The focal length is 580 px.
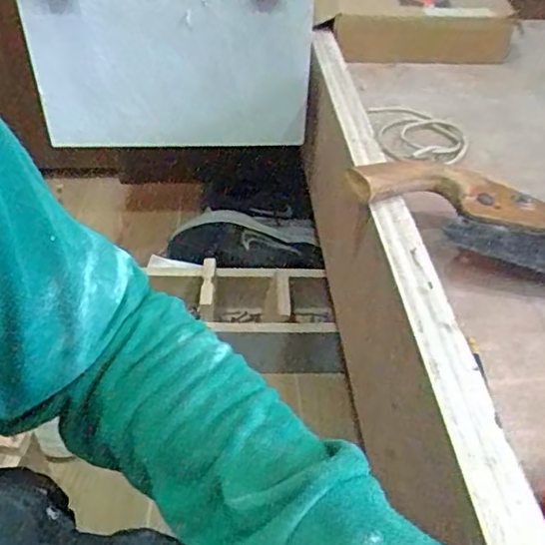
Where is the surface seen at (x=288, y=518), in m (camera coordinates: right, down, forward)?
(0.007, 0.101, 0.238)

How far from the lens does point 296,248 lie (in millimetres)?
1001

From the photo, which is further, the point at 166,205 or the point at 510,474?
the point at 166,205

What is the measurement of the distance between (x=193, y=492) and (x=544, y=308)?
14.05 inches

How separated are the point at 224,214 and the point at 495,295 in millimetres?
597

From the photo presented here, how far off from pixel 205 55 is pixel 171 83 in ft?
0.189

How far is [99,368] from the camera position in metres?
0.309

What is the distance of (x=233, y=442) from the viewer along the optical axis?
27.3 cm

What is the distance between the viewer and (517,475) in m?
0.328

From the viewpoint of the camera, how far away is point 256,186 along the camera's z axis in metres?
1.082

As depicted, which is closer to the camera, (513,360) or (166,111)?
(513,360)

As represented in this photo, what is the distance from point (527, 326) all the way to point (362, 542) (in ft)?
1.024

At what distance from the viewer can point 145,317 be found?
1.057ft

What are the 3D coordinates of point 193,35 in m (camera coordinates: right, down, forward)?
(-0.099, -0.296, 0.723)

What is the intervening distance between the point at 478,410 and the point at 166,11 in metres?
0.591

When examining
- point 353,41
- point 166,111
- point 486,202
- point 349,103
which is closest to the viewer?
point 486,202

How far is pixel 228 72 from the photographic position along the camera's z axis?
0.781 m

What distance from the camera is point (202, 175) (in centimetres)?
112.6

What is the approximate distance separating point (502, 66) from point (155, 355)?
87.5 cm

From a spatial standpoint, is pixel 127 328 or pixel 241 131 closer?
pixel 127 328

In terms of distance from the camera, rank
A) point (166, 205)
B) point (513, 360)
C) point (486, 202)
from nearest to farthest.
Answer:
point (513, 360), point (486, 202), point (166, 205)

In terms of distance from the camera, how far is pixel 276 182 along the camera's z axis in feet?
3.384

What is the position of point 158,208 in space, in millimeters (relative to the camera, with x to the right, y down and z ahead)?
(-248, -140, 1258)
